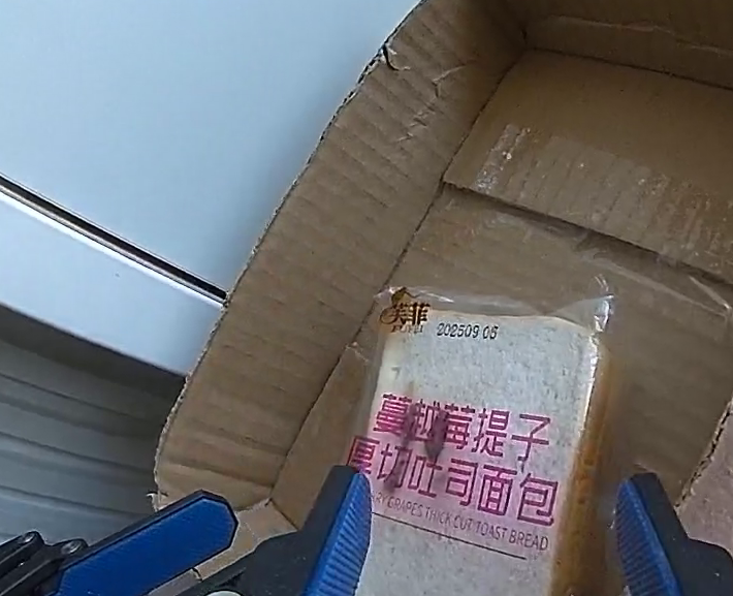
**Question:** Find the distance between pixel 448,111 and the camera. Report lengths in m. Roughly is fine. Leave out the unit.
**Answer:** 0.26

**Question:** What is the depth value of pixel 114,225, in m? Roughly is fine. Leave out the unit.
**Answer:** 0.25

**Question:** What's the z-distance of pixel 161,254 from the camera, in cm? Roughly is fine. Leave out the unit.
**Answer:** 27

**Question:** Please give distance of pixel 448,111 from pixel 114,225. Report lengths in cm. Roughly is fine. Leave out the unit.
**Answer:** 15

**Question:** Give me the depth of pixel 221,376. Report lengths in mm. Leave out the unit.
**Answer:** 244

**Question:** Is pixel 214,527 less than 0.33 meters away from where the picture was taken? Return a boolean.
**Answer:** true

